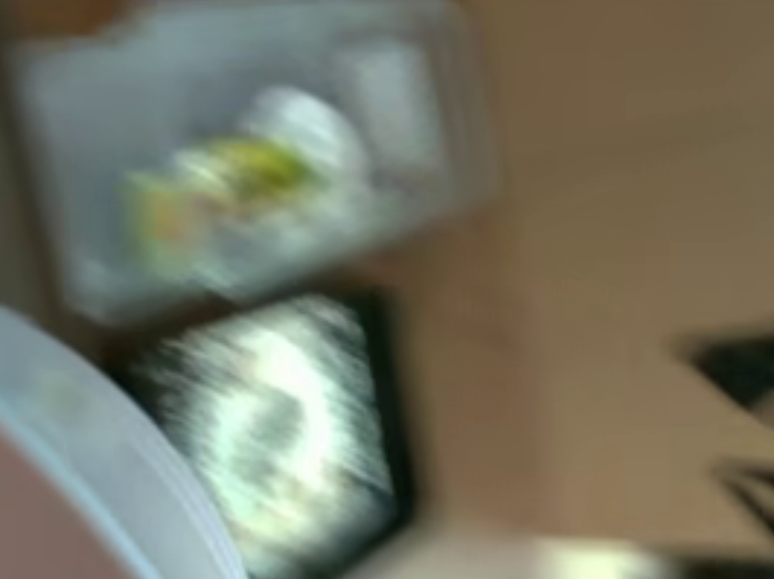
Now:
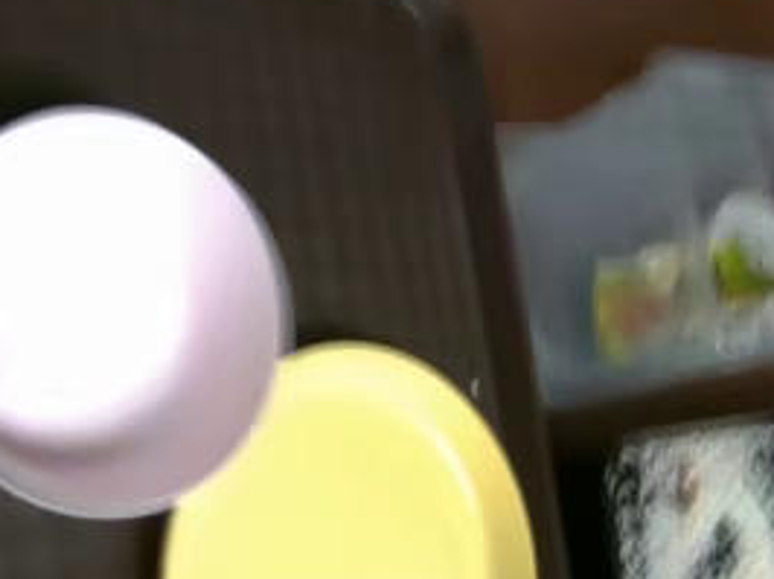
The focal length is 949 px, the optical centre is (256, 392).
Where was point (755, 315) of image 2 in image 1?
[300, 211]
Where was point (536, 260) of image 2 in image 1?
[74, 184]
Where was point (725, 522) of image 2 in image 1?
[283, 396]
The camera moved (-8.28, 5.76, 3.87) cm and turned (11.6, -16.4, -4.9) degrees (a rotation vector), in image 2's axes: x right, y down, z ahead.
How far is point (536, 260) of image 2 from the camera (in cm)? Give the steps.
Same point in image 1: (74, 184)
Lens distortion: small
Corrected for the turn = (74, 184) rotated by (-11.6, 16.4, 4.9) degrees = (359, 379)
Disparity in x = 359 − 536 = -177 px
Pixels from centre = 359 − 256 = 103 px
Depth = (focal length × move right − pixels from centre × move ahead) ÷ disparity = (949 × (-8.28) − 103 × 3.87) ÷ (-177) = (-7857.72 − 398.61) ÷ (-177) = -8256.33 ÷ (-177) = 46.6 cm
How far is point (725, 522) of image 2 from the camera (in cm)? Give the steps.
Same point in image 1: (283, 396)
Lens distortion: small
Corrected for the turn = (283, 396) rotated by (-11.6, 16.4, 4.9) degrees = (560, 612)
Disparity in x = 560 − 725 = -165 px
Pixels from centre = 560 − 256 = 304 px
Depth = (focal length × move right − pixels from centre × move ahead) ÷ disparity = (949 × (-8.28) − 304 × 3.87) ÷ (-165) = (-7857.72 − 1176.48) ÷ (-165) = -9034.2 ÷ (-165) = 54.8 cm
